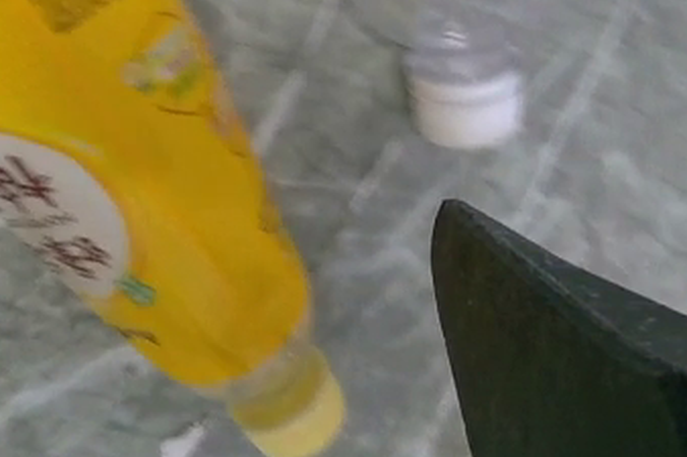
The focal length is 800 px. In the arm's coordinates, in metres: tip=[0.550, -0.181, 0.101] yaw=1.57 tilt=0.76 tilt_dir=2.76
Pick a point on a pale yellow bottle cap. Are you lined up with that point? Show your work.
Pale yellow bottle cap: pixel (307, 435)
Going straight down, the gripper lands at: (170, 182)
Error right in the picture: about 0.044 m
Error up in the picture: about -0.082 m
Picture right, in the arm's axes = (cos(yaw), sin(yaw)) = (cos(1.57), sin(1.57)) = (0.001, 1.000)
Picture up, in the arm's axes = (-sin(yaw), cos(yaw)) = (-1.000, 0.001)
Move = error right * picture right + error up * picture up = 0.044 * (0.001, 1.000) + (-0.082) * (-1.000, 0.001) = (0.082, 0.044) m
New position = tip + move = (0.550, -0.181) + (0.082, 0.044) = (0.632, -0.137) m
Distance to move = sqrt(0.082^2 + 0.044^2) = 0.093 m
Lined up (within 0.02 m)? 0.093 >= 0.02, so no
